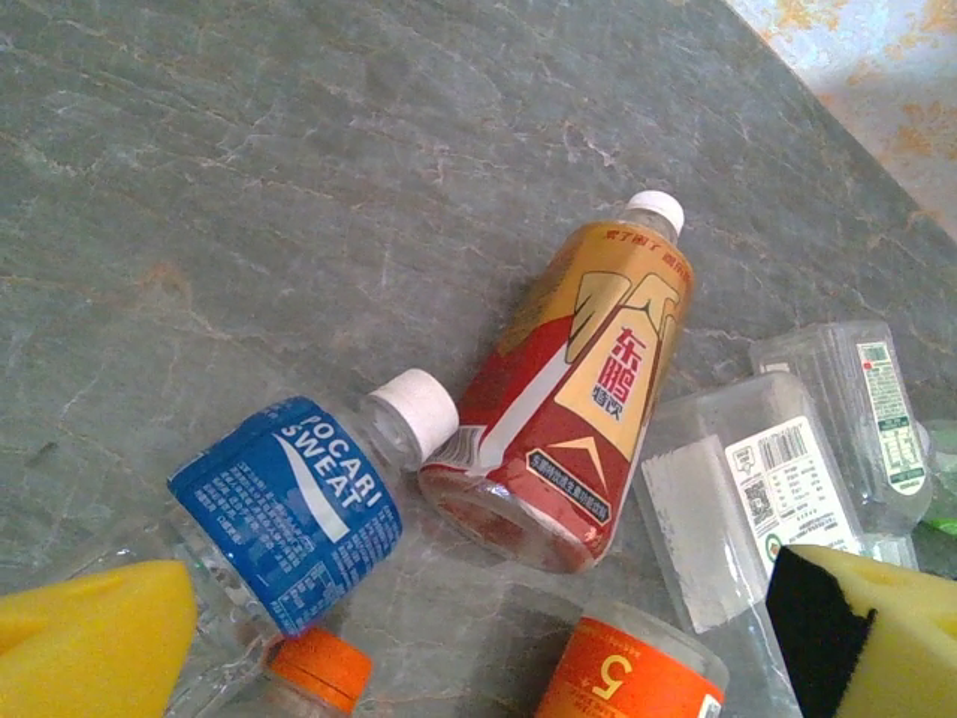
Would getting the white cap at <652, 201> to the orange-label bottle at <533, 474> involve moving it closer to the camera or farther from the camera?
Closer
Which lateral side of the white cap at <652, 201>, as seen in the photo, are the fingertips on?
Left
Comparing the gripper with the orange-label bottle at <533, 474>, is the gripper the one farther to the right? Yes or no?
No
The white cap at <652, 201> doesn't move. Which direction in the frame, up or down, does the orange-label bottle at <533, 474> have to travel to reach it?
Up
